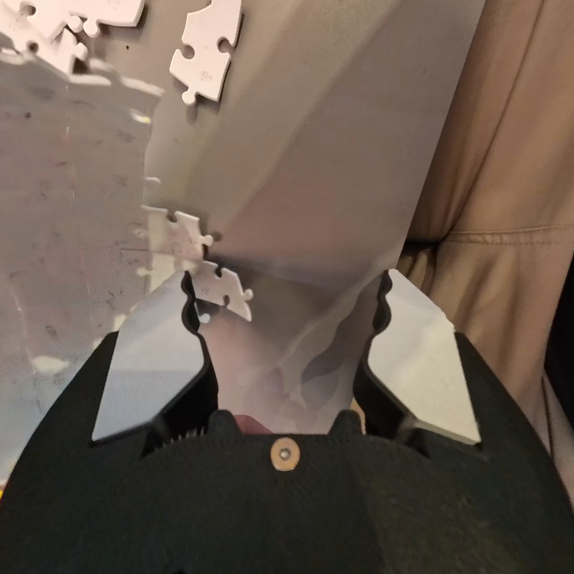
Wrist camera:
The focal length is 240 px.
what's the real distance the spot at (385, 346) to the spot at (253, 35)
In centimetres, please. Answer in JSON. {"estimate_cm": 13.7}
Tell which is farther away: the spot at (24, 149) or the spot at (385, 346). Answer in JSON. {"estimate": "spot at (24, 149)"}
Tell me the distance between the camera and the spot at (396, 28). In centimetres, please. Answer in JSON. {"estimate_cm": 10.1}
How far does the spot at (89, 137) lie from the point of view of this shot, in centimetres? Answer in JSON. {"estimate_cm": 11.6}
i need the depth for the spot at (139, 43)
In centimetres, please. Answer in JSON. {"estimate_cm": 10.5}
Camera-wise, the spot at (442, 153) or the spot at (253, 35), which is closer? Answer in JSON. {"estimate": "spot at (253, 35)"}
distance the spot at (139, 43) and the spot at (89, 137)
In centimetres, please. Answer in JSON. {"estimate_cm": 4.7}
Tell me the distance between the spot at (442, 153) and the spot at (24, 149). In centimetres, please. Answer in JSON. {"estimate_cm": 23.1}
